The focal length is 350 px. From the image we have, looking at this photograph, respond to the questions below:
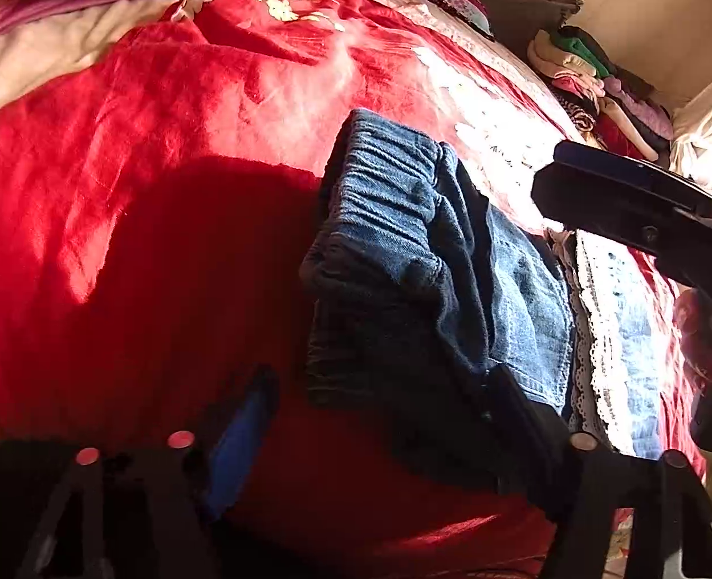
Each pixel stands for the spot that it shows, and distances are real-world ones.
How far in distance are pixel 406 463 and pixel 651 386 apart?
27.2 centimetres

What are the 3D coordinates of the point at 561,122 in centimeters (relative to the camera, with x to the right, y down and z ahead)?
(58.9, -48.8, 81.0)

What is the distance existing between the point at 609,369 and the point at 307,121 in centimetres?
25.0

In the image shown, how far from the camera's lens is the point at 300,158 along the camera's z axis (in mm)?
169

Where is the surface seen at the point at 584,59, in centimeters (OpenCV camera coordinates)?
(112.6, -116.2, 120.1)

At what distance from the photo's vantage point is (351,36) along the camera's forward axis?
295 millimetres

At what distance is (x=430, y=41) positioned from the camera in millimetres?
484

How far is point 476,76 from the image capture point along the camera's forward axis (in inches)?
18.32

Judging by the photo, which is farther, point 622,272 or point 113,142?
point 622,272

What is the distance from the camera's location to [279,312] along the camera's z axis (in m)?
0.133

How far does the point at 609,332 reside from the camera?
0.203 m

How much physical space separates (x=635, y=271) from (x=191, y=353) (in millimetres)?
395

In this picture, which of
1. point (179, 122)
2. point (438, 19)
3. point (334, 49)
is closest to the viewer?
point (179, 122)

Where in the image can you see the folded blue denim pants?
(414,274)

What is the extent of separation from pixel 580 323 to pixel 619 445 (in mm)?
89

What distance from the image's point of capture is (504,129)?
35.3 cm

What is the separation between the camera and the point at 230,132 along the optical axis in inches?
5.89

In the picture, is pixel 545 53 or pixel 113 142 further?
pixel 545 53
